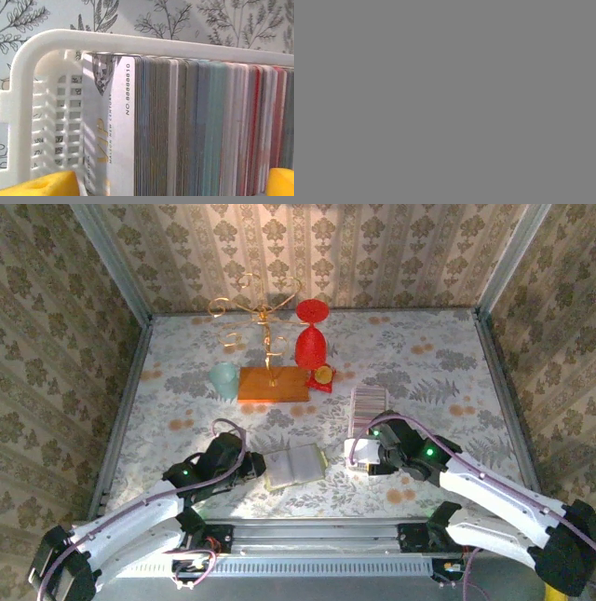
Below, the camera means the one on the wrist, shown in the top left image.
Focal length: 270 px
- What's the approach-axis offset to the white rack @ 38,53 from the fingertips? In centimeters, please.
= 4.2
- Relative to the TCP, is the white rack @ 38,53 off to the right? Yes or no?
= no
